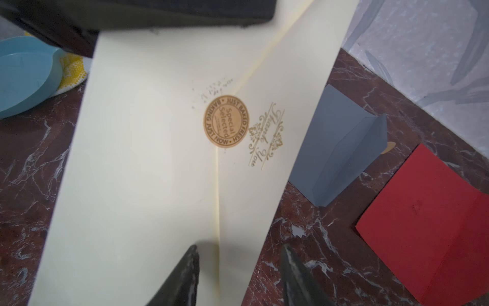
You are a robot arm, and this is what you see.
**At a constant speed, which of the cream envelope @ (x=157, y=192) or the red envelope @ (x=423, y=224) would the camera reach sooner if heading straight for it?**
The cream envelope.

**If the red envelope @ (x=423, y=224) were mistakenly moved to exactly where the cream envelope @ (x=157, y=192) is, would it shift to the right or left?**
Left.

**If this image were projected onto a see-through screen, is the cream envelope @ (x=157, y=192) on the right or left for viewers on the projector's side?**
Left.

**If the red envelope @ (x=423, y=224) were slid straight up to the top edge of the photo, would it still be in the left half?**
No.

